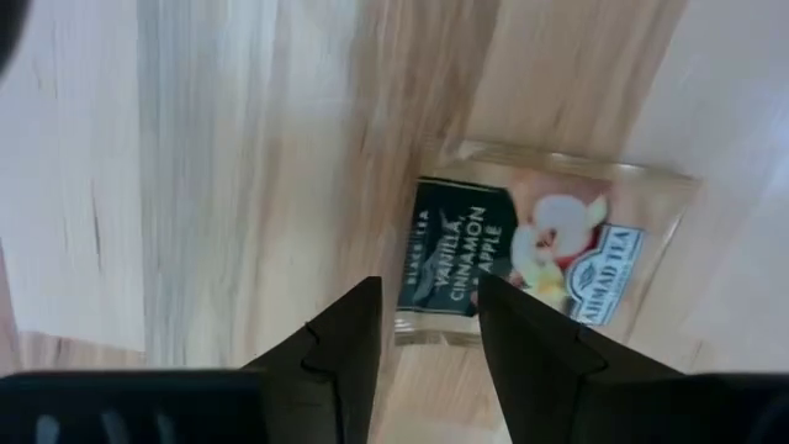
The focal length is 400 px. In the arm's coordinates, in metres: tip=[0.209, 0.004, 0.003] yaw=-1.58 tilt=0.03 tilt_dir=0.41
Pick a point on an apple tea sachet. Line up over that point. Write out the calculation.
Apple tea sachet: at (557, 221)
Where the gripper would land: (430, 277)
Offset right in the picture ≈ 0.036 m
Offset up in the picture ≈ 0.017 m
Picture right, in the arm's axes = (cos(yaw), sin(yaw)) = (cos(-1.58), sin(-1.58)) = (-0.009, -1.000)
Picture up, in the arm's axes = (-sin(yaw), cos(yaw)) = (1.000, -0.009)
Move = offset right × picture right + offset up × picture up = 0.036 × (-0.009, -1.000) + 0.017 × (1.000, -0.009) = (0.017, -0.036) m
Target = tip + move = (0.209, 0.004) + (0.017, -0.036) = (0.226, -0.032) m
Distance to move = √(0.017² + (-0.036)²) = 0.040 m
Already lined up (within 0.02 m)? 0.040 ≥ 0.02, so no
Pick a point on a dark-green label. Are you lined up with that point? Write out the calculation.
Dark-green label: at (464, 221)
Where the gripper would land: (430, 277)
Offset right in the picture ≈ 0.009 m
Offset up in the picture ≈ 0.018 m
Picture right, in the arm's axes = (cos(yaw), sin(yaw)) = (cos(-1.58), sin(-1.58)) = (-0.009, -1.000)
Picture up, in the arm's axes = (-sin(yaw), cos(yaw)) = (1.000, -0.009)
Move = offset right × picture right + offset up × picture up = 0.009 × (-0.009, -1.000) + 0.018 × (1.000, -0.009) = (0.018, -0.009) m
Target = tip + move = (0.209, 0.004) + (0.018, -0.009) = (0.227, -0.005) m
Distance to move = √(0.018² + (-0.009)²) = 0.02012 m
Lined up (within 0.02 m)? 0.02012 ≥ 0.02, so no
